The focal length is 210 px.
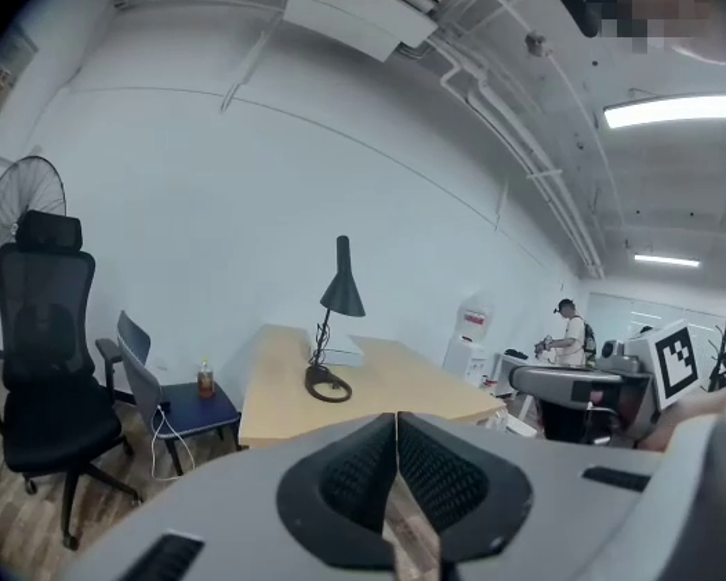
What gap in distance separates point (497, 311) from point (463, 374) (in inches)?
39.60

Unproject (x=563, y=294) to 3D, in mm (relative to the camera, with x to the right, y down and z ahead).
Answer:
(3983, 12, 3026)

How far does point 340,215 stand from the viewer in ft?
4.591

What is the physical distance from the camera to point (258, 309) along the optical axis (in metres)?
1.269

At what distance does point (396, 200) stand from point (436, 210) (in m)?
0.404

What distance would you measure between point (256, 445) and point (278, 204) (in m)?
1.275

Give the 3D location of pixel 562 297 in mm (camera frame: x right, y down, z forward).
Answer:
(3903, 69, 2997)

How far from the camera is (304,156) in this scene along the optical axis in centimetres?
126.3

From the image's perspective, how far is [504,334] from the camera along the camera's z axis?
2252 millimetres

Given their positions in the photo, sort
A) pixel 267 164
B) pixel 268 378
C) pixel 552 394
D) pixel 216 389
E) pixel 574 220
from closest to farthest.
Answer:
pixel 552 394, pixel 268 378, pixel 216 389, pixel 267 164, pixel 574 220

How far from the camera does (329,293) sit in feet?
2.053

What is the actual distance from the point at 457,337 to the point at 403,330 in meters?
0.623

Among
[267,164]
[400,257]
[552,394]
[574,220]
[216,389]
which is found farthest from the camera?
[574,220]

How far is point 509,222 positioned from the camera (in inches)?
82.42

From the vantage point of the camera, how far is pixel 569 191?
62.59 inches

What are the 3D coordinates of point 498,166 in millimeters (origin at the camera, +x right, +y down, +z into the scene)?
(1545, -1514, 1950)

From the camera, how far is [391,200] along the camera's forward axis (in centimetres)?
151.9

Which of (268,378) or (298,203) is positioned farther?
(298,203)

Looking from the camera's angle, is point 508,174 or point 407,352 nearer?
point 407,352

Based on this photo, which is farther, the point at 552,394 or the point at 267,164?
the point at 267,164

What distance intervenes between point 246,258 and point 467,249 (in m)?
1.853

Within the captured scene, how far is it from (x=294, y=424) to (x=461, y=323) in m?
1.799

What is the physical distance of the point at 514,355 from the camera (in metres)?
2.039
